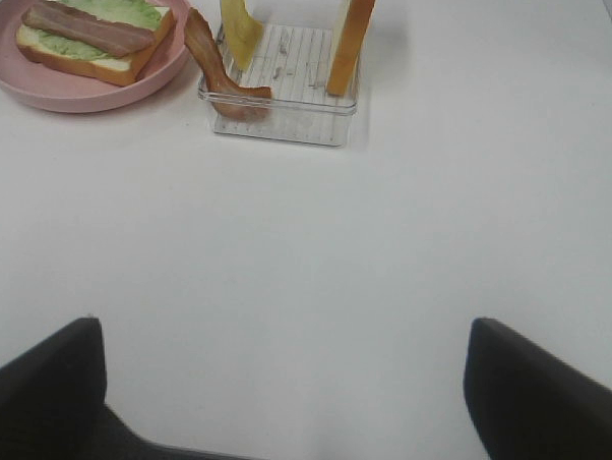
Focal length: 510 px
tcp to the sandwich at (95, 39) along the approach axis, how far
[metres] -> Moving straight along its axis, the tool tip reaches the level of the sandwich at (95, 39) after 0.399 m.
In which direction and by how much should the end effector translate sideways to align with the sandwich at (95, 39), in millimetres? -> With respect to the gripper tips, the lateral displacement of the sandwich at (95, 39) is 167 mm left.
